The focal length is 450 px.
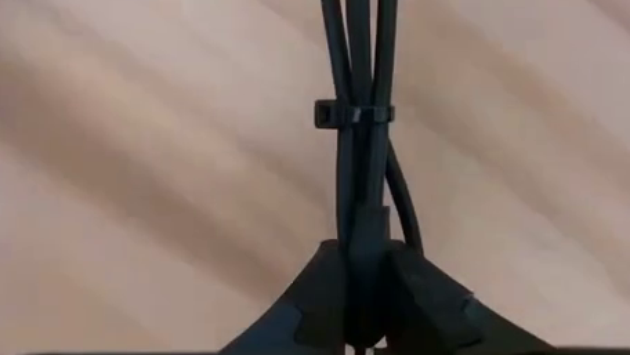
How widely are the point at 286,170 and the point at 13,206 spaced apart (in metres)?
0.100

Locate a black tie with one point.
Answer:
(354, 115)

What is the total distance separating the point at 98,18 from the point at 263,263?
0.311 feet

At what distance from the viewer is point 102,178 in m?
0.153

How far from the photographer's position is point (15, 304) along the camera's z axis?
0.547ft

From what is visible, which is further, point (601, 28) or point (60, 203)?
point (60, 203)

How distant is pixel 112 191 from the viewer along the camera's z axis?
0.502 feet

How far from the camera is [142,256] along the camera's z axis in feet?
0.512

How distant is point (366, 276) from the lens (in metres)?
0.095

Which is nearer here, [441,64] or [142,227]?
[441,64]

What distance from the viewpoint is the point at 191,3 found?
0.138m

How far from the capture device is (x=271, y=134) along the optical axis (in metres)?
0.143

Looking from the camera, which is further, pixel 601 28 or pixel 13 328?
pixel 13 328

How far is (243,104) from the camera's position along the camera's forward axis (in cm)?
14.2

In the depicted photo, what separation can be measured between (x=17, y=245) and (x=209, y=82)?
3.70 inches

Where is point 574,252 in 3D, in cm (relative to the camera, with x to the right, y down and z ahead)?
(8.1, 2.3, 13.7)

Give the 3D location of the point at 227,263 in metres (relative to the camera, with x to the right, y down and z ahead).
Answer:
(-0.030, 0.029, 0.153)

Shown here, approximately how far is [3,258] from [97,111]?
68 millimetres
